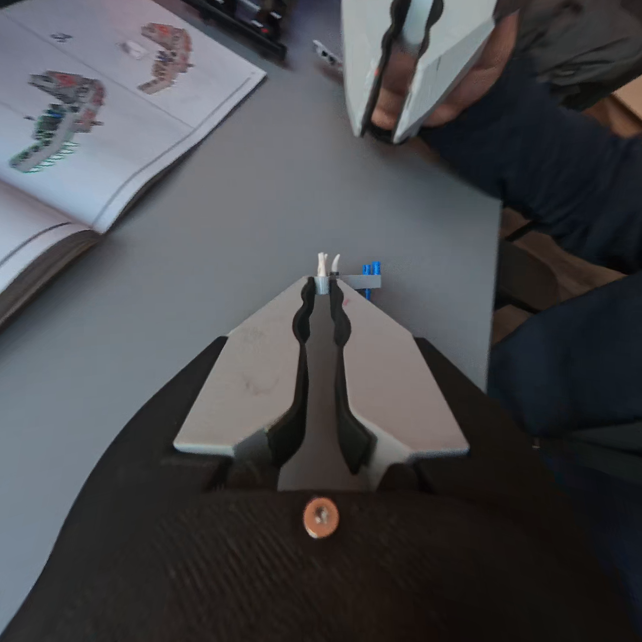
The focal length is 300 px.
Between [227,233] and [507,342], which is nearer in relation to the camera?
[227,233]

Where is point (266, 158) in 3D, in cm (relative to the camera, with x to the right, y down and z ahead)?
(-3.8, -11.6, 20.7)

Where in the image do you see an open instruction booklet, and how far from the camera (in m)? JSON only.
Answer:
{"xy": [94, 114], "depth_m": 0.164}

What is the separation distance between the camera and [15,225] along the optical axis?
11.7 centimetres

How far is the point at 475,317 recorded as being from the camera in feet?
0.76

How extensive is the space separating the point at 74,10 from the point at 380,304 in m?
0.28

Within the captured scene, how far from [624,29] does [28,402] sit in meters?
1.21

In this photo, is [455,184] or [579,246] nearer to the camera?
[455,184]

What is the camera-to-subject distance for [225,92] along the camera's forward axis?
212 mm

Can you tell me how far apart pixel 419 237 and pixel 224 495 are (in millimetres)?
231

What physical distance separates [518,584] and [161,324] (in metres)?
0.15

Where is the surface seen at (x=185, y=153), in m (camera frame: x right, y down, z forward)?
(-0.083, -0.104, 0.180)

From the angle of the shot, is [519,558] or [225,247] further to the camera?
[225,247]

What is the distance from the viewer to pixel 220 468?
0.06 meters

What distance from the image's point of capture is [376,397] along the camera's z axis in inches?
3.00

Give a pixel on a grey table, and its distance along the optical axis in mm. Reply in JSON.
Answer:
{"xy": [237, 222], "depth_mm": 180}

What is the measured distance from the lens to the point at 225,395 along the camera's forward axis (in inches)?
3.04

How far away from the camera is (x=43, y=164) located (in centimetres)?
14.2

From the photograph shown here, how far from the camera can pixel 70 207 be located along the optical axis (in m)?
0.14
